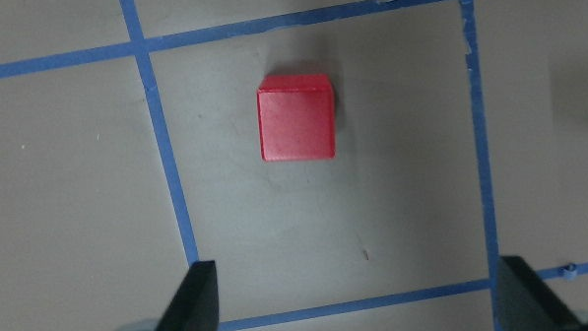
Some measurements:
How should the TCP move, along its own three axes, to reach the red block?
(A) right by 2.7 centimeters, down by 4.3 centimeters, forward by 13.8 centimeters
(B) left by 2.7 centimeters, down by 4.3 centimeters, forward by 13.8 centimeters
(C) left by 2.7 centimeters, up by 4.3 centimeters, forward by 13.8 centimeters
(D) right by 2.7 centimeters, up by 4.3 centimeters, forward by 13.8 centimeters
(C)
